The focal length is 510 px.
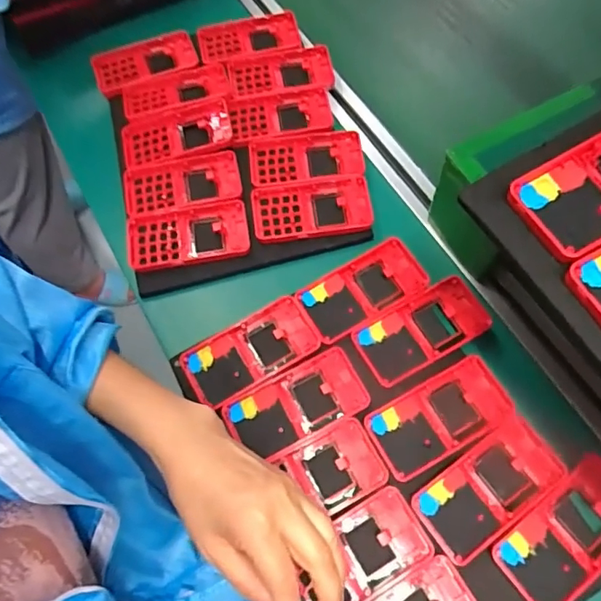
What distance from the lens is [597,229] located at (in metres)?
0.315

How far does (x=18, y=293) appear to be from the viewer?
404 millimetres

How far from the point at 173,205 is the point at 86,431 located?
0.267 metres

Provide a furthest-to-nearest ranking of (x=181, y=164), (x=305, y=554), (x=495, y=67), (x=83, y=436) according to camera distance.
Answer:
(x=495, y=67) → (x=181, y=164) → (x=83, y=436) → (x=305, y=554)

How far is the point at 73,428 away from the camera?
36.1 centimetres

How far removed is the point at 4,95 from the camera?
0.744m

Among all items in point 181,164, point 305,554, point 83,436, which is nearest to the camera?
point 305,554

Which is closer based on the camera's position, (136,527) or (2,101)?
(136,527)

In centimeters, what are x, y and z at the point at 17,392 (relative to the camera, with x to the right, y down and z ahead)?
(-18.0, 5.9, 32.6)

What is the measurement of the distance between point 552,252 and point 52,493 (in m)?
0.320

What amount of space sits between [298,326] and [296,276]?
86 millimetres

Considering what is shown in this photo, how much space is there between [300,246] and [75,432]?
0.273 m

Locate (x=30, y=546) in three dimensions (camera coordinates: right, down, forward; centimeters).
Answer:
(-15.1, 13.8, 28.6)

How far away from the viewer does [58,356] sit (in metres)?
0.400

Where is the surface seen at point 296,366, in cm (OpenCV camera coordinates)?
(-0.4, 6.0, 46.6)

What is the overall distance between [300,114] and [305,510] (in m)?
0.439

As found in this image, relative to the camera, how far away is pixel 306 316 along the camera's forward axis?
0.498 m

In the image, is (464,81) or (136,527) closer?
(136,527)

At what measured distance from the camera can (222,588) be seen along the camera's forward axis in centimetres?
47.9

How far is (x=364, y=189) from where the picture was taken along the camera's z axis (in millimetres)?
551

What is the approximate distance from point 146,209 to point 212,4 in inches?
13.90

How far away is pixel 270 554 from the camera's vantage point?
0.306 metres
